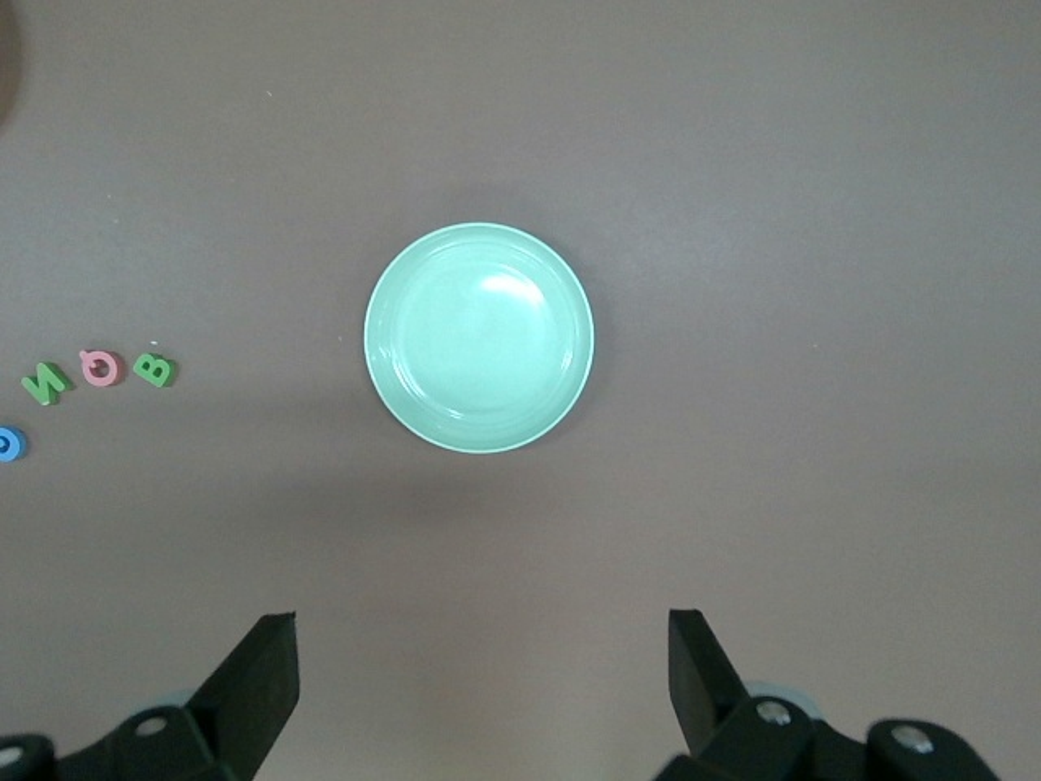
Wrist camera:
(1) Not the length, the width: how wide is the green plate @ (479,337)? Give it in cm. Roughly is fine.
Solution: 20
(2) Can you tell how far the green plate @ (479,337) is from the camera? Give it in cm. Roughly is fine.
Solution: 56
